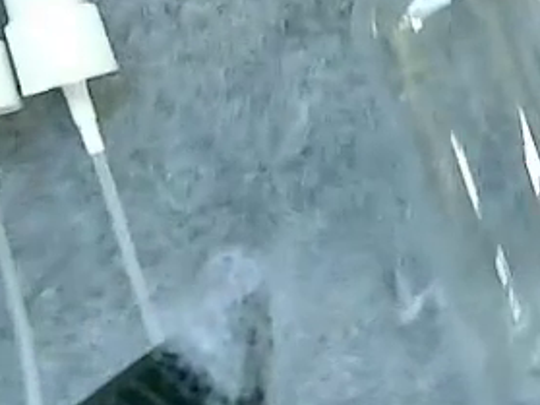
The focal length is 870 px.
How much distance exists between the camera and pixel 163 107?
0.21 meters

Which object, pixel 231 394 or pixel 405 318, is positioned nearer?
pixel 231 394

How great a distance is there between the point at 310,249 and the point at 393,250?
2.1 centimetres

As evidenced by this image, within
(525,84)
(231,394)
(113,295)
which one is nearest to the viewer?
(231,394)

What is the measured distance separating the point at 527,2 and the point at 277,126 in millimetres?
65

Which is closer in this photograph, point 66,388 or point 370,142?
point 370,142

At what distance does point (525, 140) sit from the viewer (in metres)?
0.20

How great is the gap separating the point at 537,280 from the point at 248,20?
94 millimetres

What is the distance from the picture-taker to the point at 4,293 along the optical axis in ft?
0.75

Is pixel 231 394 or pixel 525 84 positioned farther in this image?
pixel 525 84

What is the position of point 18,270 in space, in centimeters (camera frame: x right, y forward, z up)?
(-6.5, 22.7, -1.7)

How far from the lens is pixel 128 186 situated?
0.722 feet

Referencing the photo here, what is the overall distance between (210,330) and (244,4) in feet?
0.36

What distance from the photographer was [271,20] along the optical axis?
0.21m

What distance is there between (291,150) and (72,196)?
0.187ft

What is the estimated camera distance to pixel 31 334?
230 mm

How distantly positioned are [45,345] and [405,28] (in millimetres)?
122

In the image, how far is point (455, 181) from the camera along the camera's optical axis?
209mm

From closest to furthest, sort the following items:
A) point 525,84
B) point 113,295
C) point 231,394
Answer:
point 231,394 < point 525,84 < point 113,295

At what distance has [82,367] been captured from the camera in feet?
0.75

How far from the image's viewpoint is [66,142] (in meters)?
0.22

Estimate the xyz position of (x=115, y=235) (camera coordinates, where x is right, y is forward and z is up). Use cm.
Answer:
(-3.9, 22.1, -0.8)

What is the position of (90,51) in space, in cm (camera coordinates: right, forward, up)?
(-4.1, 19.8, 3.4)
